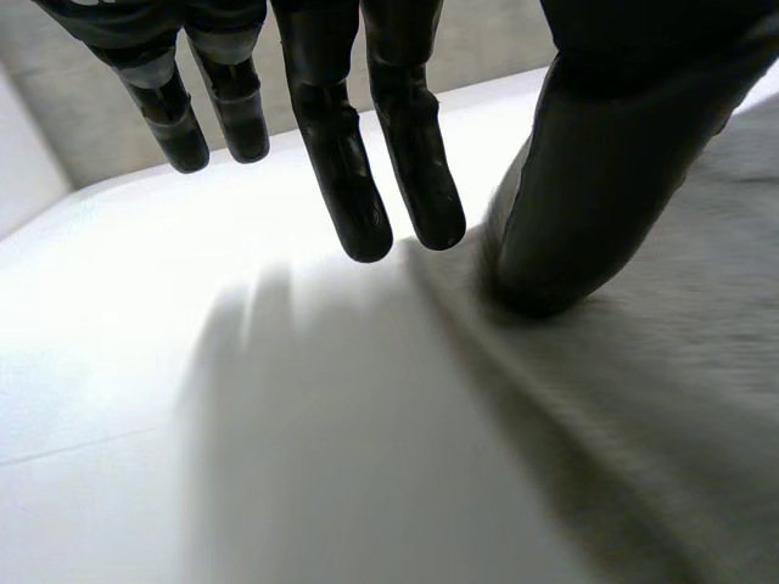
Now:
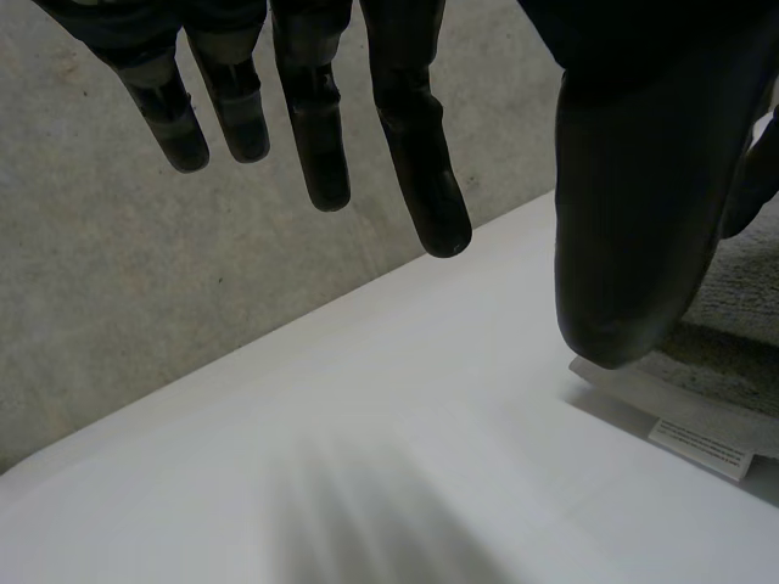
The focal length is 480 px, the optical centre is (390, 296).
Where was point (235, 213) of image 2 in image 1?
out of view
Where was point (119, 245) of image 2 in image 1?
out of view
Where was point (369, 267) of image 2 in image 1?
[484, 64]
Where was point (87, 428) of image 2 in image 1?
[159, 166]
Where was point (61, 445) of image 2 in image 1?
[134, 175]
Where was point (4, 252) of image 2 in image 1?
out of view
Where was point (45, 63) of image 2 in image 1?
out of view
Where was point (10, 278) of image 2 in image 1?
out of view
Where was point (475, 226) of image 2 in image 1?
hidden
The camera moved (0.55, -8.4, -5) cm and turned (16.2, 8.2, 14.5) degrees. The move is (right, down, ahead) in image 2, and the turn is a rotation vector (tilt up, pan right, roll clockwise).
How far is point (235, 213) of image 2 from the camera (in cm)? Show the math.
In image 1: out of view, so can't triangulate
Estimated depth: about 66.4 cm
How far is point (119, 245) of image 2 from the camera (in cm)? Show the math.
In image 1: out of view, so can't triangulate
Estimated depth: about 62.0 cm
